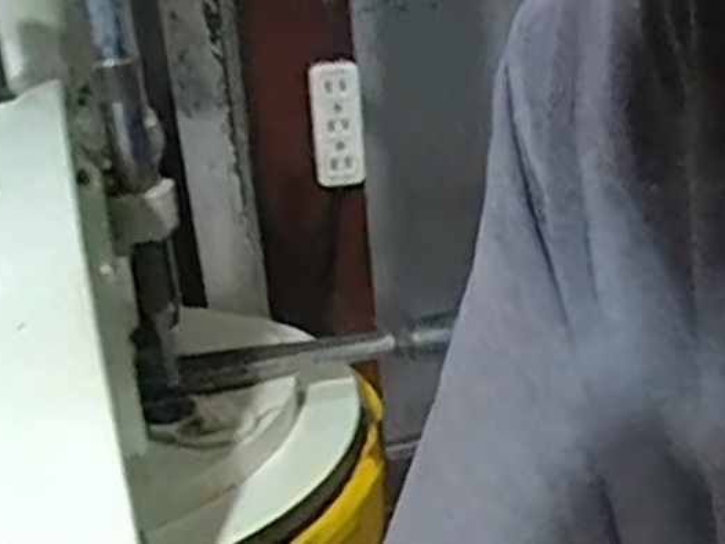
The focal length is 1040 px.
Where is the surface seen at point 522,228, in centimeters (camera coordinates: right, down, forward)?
(4.1, -1.1, 26.2)

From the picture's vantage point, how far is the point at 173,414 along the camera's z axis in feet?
2.109

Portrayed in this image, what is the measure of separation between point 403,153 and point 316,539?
1.208 metres

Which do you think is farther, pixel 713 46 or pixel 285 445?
pixel 285 445

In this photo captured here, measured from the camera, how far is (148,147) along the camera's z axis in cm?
59.7

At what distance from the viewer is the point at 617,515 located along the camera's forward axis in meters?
0.263

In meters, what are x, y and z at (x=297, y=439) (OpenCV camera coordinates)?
(-0.041, 0.106, 0.655)

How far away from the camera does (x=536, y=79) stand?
0.262 m

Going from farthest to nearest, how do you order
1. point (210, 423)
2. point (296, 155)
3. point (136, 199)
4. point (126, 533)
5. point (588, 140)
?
point (296, 155) > point (210, 423) > point (136, 199) > point (126, 533) > point (588, 140)

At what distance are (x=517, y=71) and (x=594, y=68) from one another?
2.9 cm

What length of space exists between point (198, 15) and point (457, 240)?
0.551 meters

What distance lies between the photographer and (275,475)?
0.636 metres

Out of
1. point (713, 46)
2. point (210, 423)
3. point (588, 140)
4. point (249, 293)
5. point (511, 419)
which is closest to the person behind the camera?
point (713, 46)

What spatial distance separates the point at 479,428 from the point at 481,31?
5.565 ft

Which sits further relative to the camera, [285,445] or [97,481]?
[285,445]

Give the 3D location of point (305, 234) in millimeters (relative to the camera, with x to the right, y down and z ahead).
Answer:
(-52, -35, 952)

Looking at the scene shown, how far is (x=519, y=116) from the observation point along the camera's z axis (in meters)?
0.266

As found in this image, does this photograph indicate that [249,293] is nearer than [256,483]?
No

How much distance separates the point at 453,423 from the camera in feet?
0.974

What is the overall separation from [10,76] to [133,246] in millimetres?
109

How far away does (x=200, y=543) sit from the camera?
0.580 metres

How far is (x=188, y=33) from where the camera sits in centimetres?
150.9
